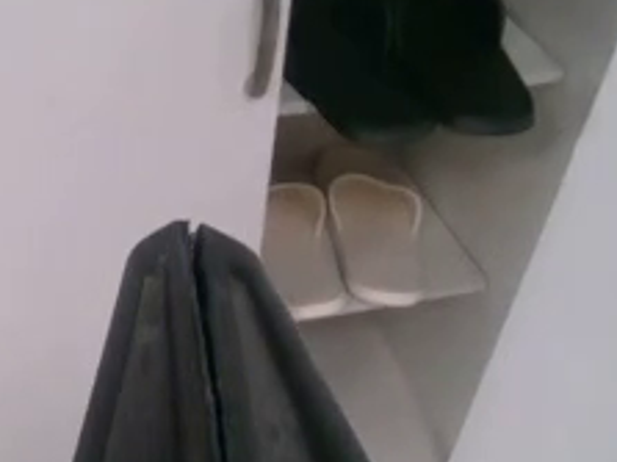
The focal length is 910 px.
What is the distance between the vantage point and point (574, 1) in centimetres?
75.1

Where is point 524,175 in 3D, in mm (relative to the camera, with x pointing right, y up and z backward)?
(174, 45, -834)

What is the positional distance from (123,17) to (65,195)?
0.125 m

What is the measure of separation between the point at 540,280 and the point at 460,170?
6.24 inches

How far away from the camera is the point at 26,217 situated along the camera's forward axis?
1.878ft

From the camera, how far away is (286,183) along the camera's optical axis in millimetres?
974

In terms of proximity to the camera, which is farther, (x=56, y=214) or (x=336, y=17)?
(x=336, y=17)

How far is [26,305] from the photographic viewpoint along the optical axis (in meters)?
0.621

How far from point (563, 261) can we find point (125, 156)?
0.396 meters

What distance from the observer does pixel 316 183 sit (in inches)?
38.85

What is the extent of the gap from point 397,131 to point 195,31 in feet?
0.618

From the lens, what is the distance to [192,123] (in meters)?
0.577

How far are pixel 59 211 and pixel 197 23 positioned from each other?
0.494 ft

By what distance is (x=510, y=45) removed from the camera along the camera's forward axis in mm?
795

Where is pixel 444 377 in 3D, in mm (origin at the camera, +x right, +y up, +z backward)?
(135, -155, -1003)

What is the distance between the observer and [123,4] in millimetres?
506

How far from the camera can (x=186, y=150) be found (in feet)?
1.930

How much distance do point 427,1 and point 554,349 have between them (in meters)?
0.318

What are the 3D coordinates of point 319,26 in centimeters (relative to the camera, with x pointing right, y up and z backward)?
(0.3, 15.7, -73.9)
